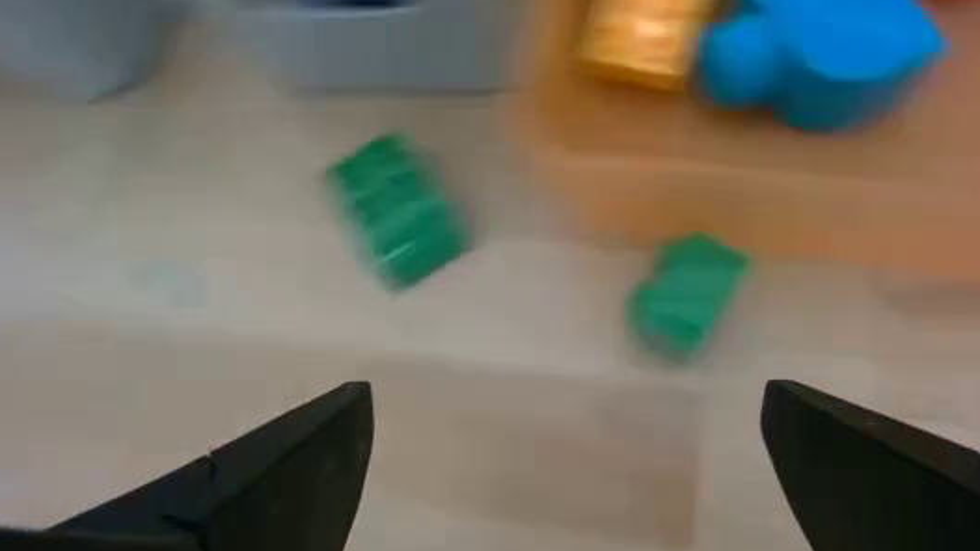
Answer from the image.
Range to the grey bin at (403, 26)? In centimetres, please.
19.5 centimetres
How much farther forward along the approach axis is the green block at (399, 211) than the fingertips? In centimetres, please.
11.2 centimetres
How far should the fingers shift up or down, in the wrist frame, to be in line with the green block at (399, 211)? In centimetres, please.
1.2 centimetres up
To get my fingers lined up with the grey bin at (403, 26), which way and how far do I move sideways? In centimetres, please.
4.5 centimetres to the left
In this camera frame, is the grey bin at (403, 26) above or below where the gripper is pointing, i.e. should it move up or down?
Up
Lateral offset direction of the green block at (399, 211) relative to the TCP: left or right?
Left
